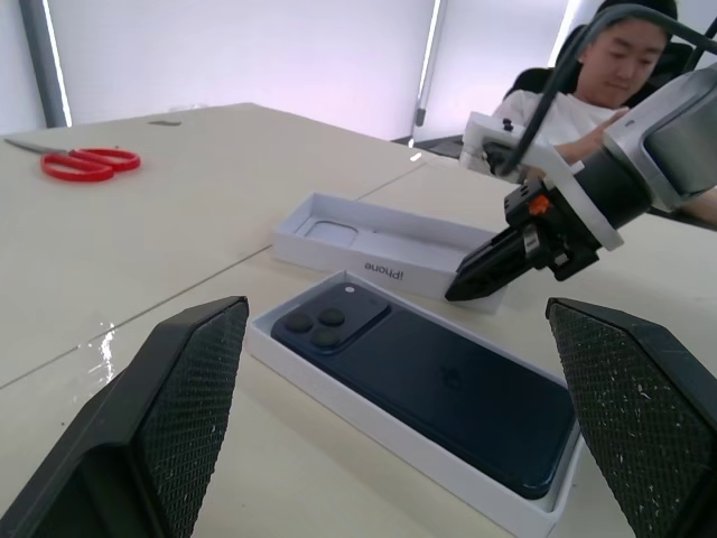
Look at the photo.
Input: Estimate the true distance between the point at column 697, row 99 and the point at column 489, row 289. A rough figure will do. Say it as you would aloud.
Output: One hundred fifty-one millimetres.
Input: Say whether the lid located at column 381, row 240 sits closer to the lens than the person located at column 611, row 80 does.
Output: Yes.
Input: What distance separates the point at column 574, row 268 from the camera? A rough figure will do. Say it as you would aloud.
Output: Two hundred sixty-four millimetres.
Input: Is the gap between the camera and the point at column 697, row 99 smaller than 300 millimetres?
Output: Yes.
